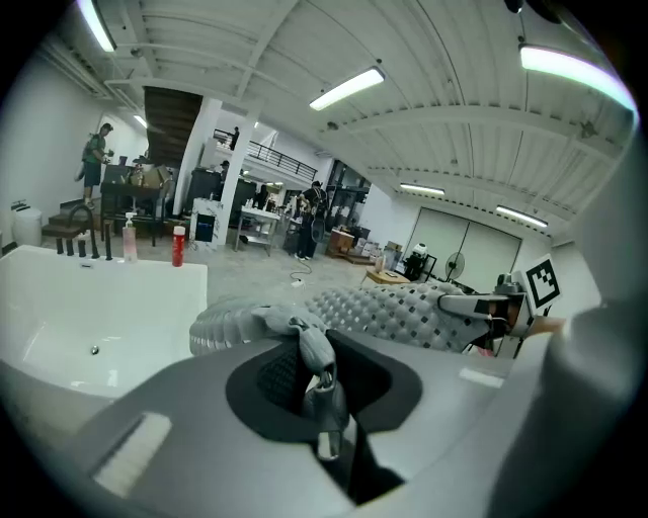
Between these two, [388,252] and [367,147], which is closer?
[367,147]

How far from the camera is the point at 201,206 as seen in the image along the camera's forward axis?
1.890 meters

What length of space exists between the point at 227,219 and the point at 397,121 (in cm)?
321.1

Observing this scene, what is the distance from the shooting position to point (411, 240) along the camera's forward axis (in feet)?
16.395

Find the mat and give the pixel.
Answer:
(405, 312)

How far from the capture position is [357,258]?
4974mm

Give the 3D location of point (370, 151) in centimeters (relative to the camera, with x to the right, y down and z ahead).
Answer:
(122.8, -254.8, 318.8)

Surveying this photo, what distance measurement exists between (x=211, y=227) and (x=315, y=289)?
6.248ft

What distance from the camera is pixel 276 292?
71.05 inches

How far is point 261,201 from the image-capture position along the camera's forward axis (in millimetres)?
3931

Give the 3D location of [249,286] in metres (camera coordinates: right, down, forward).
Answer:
(-0.841, 0.376, 1.722)

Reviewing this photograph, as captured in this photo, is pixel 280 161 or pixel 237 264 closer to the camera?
pixel 237 264

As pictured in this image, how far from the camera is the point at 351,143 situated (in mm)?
3094

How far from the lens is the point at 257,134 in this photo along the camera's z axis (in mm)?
6407

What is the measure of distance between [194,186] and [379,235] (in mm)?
5698

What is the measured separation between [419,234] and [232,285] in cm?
567.7

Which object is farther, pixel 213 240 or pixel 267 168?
pixel 267 168

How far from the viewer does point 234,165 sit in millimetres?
2255
